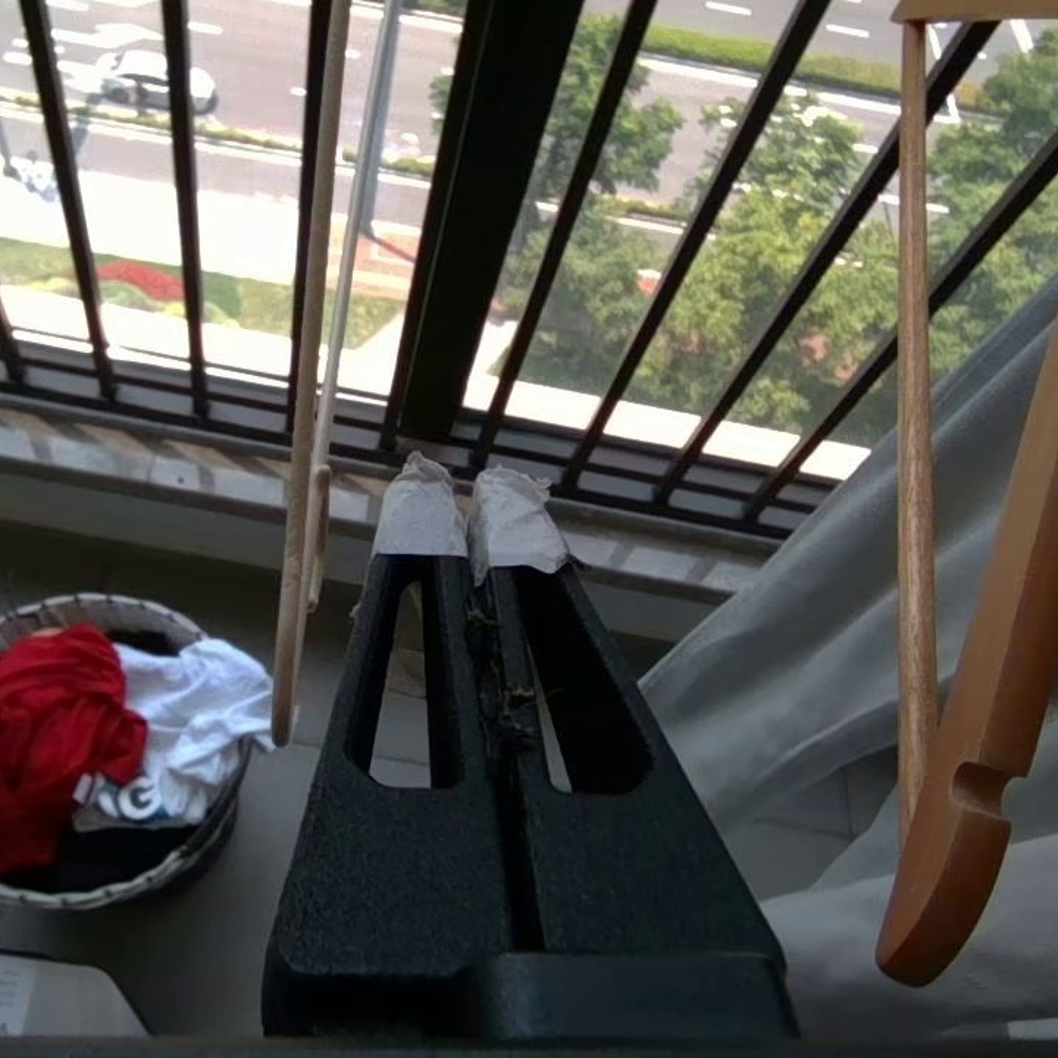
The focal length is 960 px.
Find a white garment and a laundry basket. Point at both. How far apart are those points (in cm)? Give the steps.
White garment: pixel (197, 695), depth: about 106.1 cm
Laundry basket: pixel (119, 861), depth: about 101.6 cm
Offset across the image: about 18.5 cm
Depth offset = 106.1 - 101.6 = 4.5 cm
Distance = sqrt(offset across the image^2 + depth offset^2) = sqrt(18.5^2 + 4.5^2) = 19.0 cm
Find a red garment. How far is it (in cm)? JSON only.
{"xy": [60, 732], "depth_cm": 99.8}
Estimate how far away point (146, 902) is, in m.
1.28
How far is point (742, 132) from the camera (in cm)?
81.7
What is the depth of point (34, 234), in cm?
108.8
